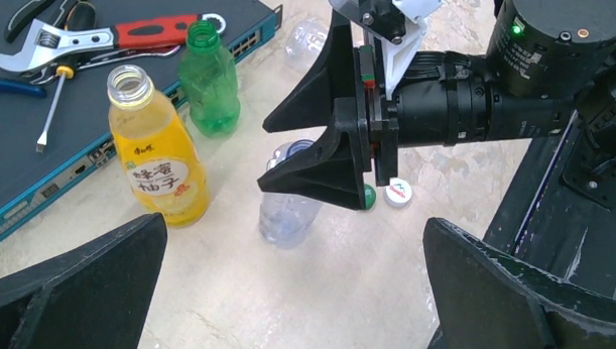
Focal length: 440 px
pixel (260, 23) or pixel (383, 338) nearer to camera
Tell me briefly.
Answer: In the comparison between pixel (260, 23) and pixel (383, 338), the closer to the camera is pixel (383, 338).
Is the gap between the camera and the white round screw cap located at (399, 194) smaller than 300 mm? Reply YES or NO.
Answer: NO
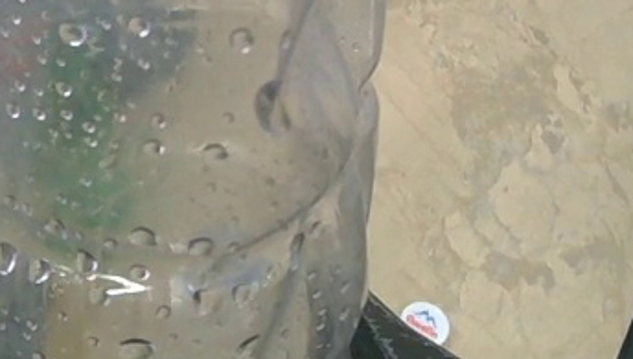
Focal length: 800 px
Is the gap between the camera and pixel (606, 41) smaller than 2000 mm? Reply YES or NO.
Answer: YES
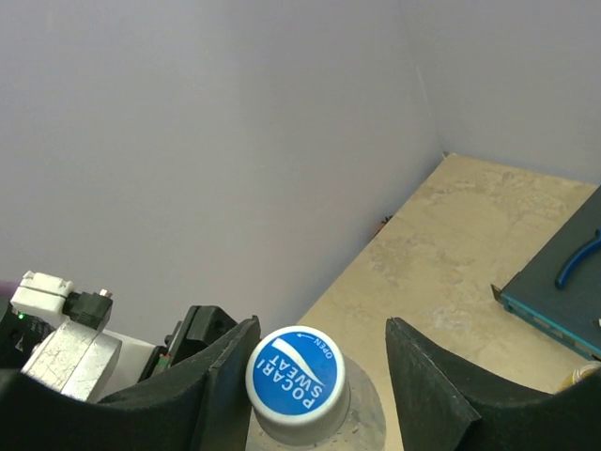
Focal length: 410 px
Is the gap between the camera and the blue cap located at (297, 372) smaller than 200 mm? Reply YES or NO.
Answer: YES
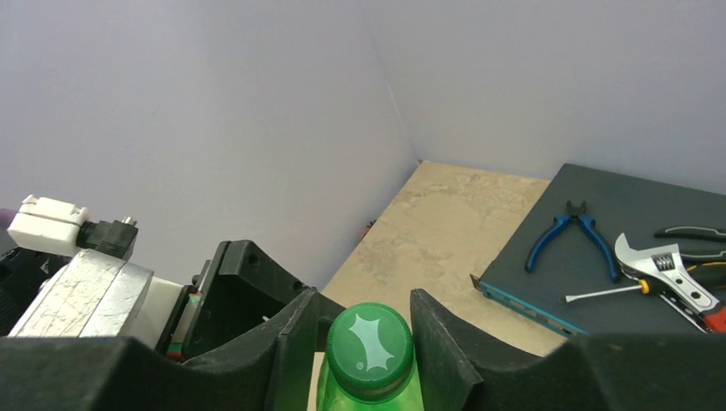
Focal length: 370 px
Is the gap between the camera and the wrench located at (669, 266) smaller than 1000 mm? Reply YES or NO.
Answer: YES
